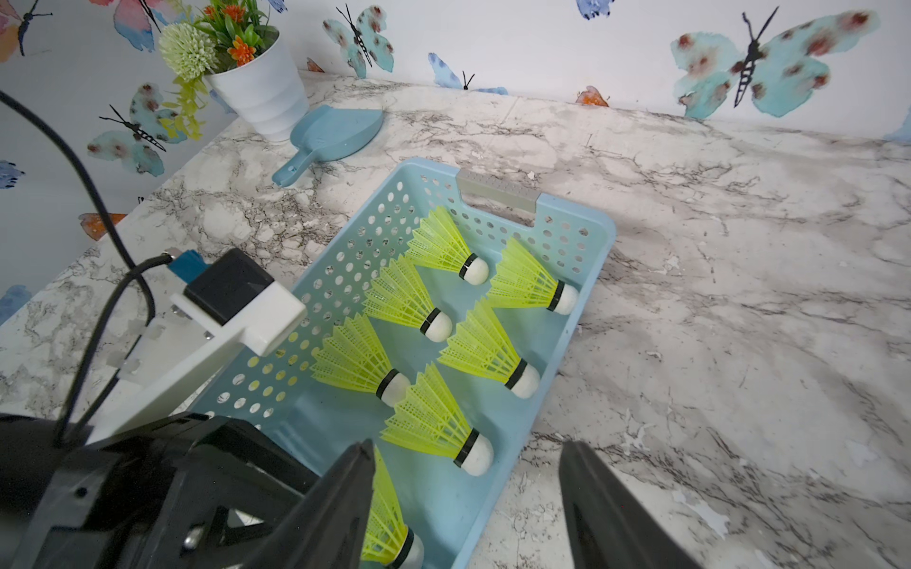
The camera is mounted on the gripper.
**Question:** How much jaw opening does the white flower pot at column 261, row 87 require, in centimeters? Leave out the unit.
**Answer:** 10.8

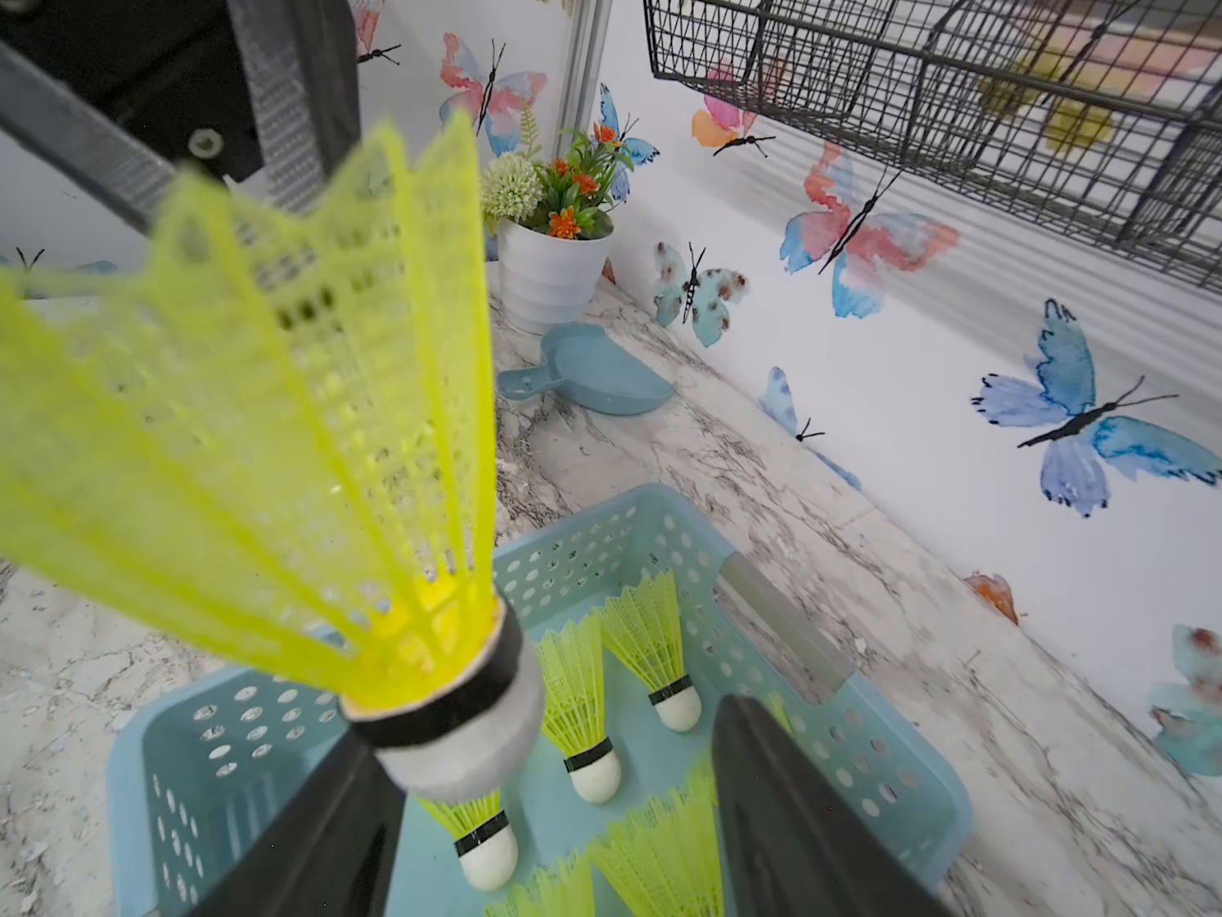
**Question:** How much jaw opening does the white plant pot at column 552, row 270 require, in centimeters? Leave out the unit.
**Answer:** 10.3

